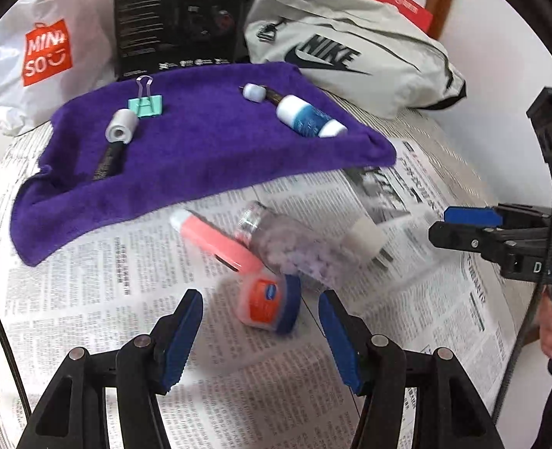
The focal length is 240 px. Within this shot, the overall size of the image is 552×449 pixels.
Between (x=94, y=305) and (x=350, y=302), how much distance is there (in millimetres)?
182

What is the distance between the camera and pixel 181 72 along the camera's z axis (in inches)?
10.32

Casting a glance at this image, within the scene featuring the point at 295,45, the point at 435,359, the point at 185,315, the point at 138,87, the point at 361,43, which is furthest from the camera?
the point at 295,45

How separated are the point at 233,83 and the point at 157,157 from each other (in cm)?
18.4

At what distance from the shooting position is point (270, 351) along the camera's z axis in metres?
0.129

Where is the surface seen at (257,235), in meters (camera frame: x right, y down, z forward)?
(-0.012, 0.007, 0.152)

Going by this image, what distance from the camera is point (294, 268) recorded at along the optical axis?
0.152 meters

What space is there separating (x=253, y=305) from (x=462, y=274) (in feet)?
0.749

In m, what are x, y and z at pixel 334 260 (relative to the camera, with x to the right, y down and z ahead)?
(0.037, 0.023, 0.148)

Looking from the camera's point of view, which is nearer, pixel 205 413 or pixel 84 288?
pixel 205 413

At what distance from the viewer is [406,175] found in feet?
0.884

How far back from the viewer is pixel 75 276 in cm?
12.8

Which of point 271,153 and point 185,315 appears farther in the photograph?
point 271,153

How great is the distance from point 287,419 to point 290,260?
102mm

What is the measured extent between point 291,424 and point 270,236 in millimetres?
119

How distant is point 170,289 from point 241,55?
448 mm

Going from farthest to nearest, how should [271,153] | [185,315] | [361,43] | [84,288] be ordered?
1. [361,43]
2. [271,153]
3. [84,288]
4. [185,315]

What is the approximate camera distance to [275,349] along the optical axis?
0.428ft

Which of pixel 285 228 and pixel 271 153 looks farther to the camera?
pixel 271 153

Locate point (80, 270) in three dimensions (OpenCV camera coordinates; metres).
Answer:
(-0.147, 0.033, 0.132)

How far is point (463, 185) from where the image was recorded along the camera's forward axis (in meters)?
0.314

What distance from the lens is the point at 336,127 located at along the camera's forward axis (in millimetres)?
224

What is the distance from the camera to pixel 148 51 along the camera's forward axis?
0.276 meters
